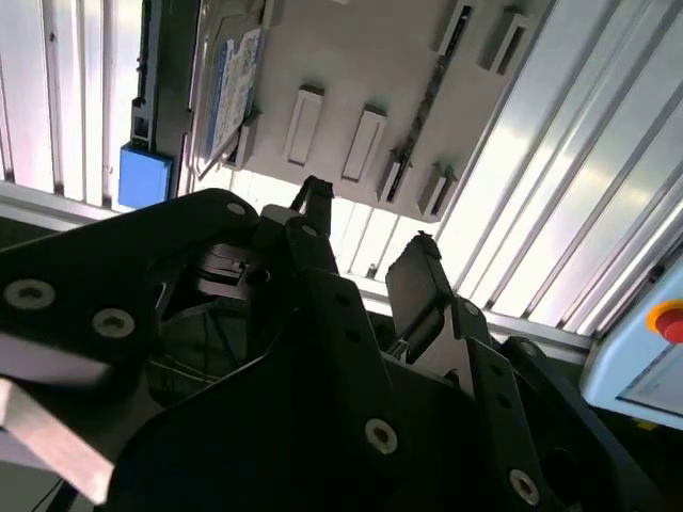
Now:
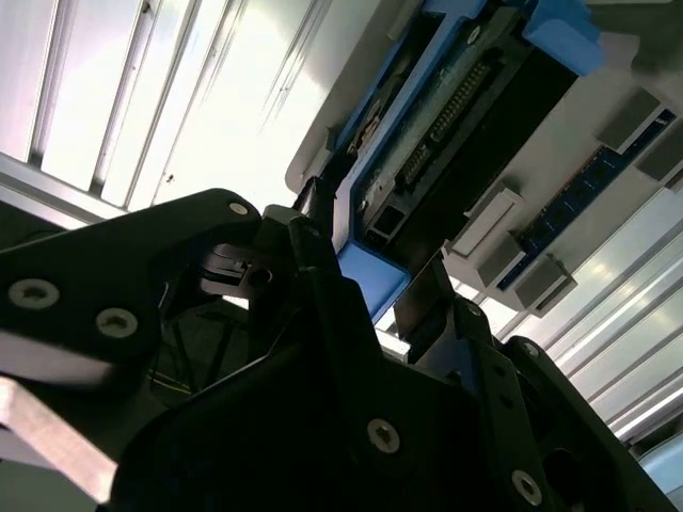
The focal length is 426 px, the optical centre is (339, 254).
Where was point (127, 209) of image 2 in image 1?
[87, 203]
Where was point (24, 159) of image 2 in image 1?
[2, 178]
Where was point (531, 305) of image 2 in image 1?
[427, 209]
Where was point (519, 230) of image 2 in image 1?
[399, 148]
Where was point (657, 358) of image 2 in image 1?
[586, 246]
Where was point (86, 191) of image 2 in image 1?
[52, 193]
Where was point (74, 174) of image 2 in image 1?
[39, 181]
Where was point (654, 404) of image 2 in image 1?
[603, 293]
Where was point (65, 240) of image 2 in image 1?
on the gripper
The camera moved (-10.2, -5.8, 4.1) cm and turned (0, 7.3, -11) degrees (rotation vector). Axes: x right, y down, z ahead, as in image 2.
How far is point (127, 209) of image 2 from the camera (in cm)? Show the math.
Match in image 1: (87, 203)
Lens distortion: small
Corrected for the turn = (87, 203) rotated by (0, -7.3, 11) degrees = (24, 142)
Shift in x = 24 − 127 = -103 px
Pixels from centre = 24 − 339 = -315 px
Depth = (focal length × move right − pixels from centre × move ahead) / shift = (426 × (-10.2) − (-315) × 4.1) / (-103) = (-4345.2 − (-1291.5)) / (-103) = -3053.7 / (-103) = 29.6 cm
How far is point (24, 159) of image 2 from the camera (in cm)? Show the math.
Match in image 1: (2, 178)
Lens distortion: small
Corrected for the turn = (2, 178) rotated by (0, -7.3, 11) degrees = (-72, 93)
Shift in x = -72 − 24 = -96 px
Pixels from centre = -72 − 339 = -411 px
Depth = (focal length × move right − pixels from centre × move ahead) / shift = (426 × (-10.2) − (-411) × 4.1) / (-96) = (-4345.2 − (-1685.1)) / (-96) = -2660.1 / (-96) = 27.7 cm
